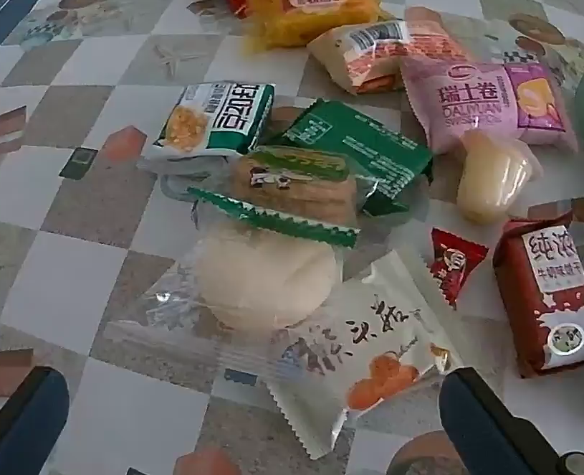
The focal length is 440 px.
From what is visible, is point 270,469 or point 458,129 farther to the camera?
point 458,129

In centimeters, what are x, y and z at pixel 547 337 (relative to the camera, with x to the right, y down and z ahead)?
(11.2, 4.2, 16.5)

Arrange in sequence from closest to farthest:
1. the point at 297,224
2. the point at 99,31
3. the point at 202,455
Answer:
the point at 297,224 → the point at 202,455 → the point at 99,31

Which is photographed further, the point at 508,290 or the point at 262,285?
the point at 508,290

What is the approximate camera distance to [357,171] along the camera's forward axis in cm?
18.4

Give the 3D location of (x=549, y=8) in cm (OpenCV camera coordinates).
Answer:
(24.6, -21.2, 31.9)

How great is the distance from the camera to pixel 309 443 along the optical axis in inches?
6.76

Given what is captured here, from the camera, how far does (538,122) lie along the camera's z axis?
22.1 cm

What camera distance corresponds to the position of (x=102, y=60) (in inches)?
12.18

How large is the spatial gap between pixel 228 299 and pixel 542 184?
196 mm

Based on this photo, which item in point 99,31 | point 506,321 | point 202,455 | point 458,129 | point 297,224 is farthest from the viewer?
point 99,31

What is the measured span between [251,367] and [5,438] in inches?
4.97

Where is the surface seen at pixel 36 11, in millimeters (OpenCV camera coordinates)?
(-269, -247, 370)

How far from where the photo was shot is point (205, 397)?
7.38 inches

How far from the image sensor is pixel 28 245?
0.232 metres

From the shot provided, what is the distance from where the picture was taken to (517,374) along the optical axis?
0.184 meters

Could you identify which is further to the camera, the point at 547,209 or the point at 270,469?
the point at 547,209

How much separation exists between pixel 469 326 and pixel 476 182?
0.069m

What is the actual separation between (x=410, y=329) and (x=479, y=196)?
76 mm

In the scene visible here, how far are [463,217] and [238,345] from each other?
0.440 ft

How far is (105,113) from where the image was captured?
0.279m

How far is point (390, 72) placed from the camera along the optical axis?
25.7cm

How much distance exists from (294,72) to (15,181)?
206mm
